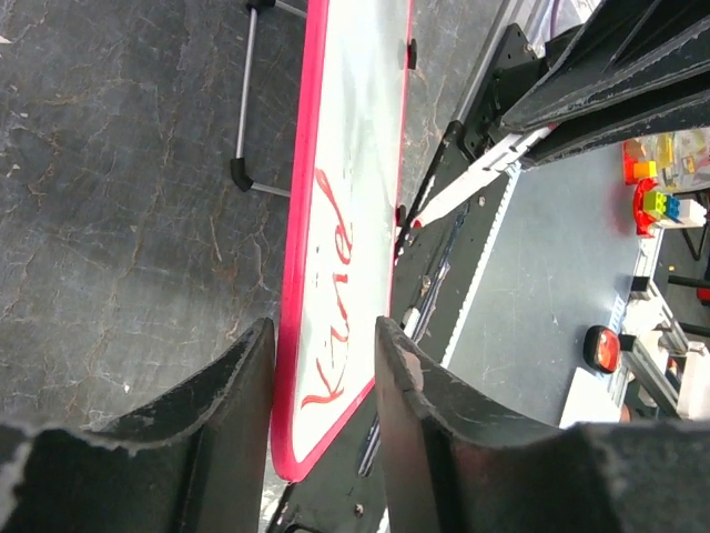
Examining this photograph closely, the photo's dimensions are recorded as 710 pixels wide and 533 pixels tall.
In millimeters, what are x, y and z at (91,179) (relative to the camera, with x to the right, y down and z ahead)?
(-168, -55, 295)

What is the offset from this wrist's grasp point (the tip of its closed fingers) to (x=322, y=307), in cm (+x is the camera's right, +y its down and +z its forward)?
(-0.1, -0.5, 1.7)

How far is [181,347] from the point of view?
0.333 meters

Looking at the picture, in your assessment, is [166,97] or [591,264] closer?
[166,97]

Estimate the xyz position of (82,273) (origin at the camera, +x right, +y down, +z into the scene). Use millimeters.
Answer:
(-172, 5, 291)

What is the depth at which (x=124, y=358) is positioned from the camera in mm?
308

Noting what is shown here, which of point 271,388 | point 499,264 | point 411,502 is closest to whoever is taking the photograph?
point 411,502

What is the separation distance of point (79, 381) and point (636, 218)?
87.4cm

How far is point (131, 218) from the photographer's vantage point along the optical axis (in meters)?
0.311

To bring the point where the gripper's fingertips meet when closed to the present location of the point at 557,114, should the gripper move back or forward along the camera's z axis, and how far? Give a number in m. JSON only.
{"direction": "forward", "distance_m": 0.028}

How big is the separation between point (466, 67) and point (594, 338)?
1.429 feet

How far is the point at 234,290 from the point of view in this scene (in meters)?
0.361

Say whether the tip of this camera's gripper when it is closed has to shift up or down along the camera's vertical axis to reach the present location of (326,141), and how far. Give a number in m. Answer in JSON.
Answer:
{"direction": "up", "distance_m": 0.060}

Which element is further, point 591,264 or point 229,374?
point 591,264

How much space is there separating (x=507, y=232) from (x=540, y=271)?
0.306 ft

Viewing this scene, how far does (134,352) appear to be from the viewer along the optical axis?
31.3 cm

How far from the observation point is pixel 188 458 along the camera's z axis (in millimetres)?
65

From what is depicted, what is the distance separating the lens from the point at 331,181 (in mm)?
168

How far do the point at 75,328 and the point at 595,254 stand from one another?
71.8cm

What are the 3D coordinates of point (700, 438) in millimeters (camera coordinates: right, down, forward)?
(24, 12, 35)

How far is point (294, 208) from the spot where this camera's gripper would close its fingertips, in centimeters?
3.8

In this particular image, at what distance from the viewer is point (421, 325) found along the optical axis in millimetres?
496

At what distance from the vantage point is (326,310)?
0.174 meters

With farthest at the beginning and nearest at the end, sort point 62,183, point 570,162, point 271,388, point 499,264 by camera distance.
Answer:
point 570,162
point 499,264
point 62,183
point 271,388

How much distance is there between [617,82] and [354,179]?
10.2 centimetres

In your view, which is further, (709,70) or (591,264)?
(591,264)

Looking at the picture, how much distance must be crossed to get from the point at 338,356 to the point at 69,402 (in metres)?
0.196
